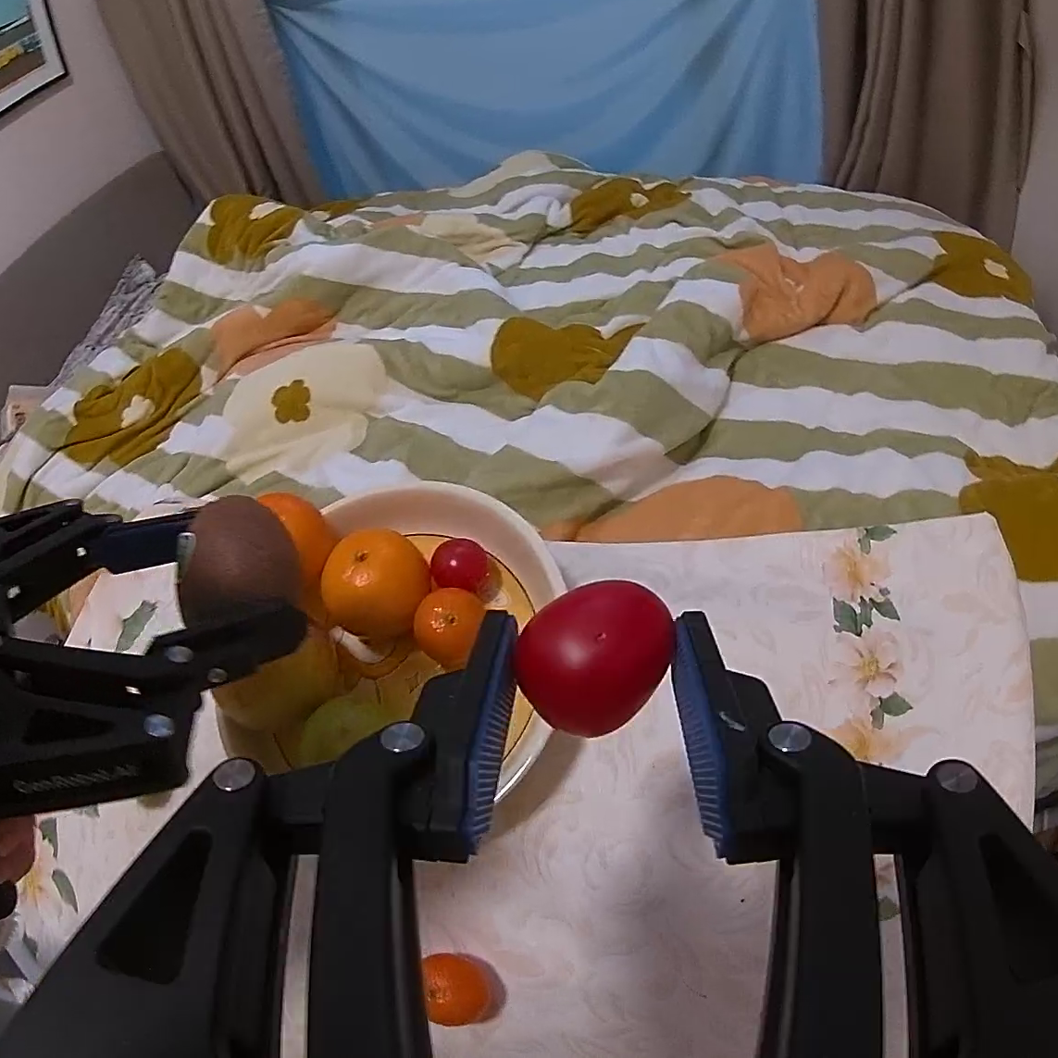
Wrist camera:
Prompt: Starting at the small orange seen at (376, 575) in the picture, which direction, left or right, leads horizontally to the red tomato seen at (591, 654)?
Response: right

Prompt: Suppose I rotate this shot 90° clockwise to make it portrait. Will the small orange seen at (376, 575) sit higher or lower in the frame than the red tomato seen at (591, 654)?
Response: higher

